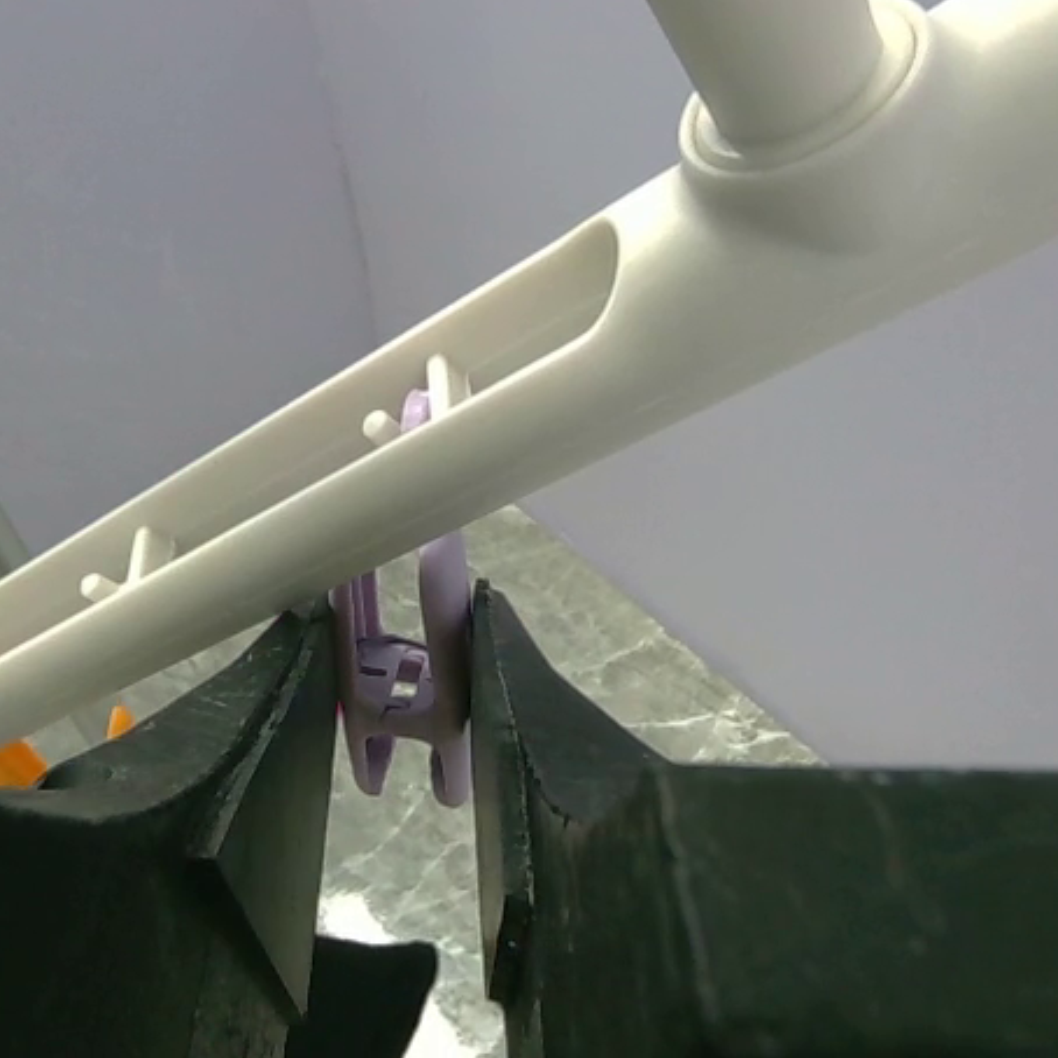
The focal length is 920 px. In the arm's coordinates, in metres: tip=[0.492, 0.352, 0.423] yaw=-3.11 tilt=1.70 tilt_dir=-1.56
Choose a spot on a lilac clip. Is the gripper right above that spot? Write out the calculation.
Lilac clip: pixel (401, 688)
Going straight down, the gripper lands at: (404, 610)
Gap right in the image ≈ 0.001 m
Gap up in the image ≈ -0.015 m
Image right, in the arm's axes = (cos(yaw), sin(yaw)) = (cos(-3.11), sin(-3.11)) = (-1.000, -0.032)
Image up, in the arm's axes = (-sin(yaw), cos(yaw)) = (0.032, -1.000)
Move = gap right × image right + gap up × image up = 0.001 × (-1.000, -0.032) + (-0.015) × (0.032, -1.000) = (-0.001, 0.015) m
Goal = tip + move = (0.492, 0.352) + (-0.001, 0.015) = (0.491, 0.367) m
Length of the move = √((-0.001)² + 0.015²) = 0.015 m
Lined up (within 0.02 m)? 0.015 < 0.02, so yes
